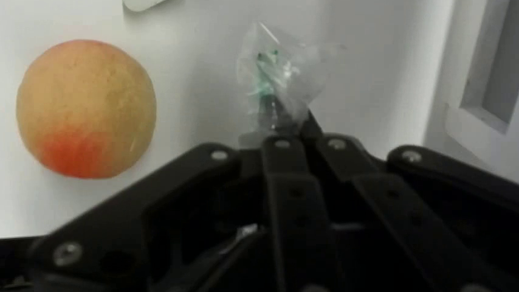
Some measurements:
### Hey, how wide's the fruit at pixel 87,97? Reply in plain English.
Something like 6.9 centimetres.

### Give me the depth of the fruit at pixel 87,97. Reply in plain English.
I'd say 20.7 centimetres.

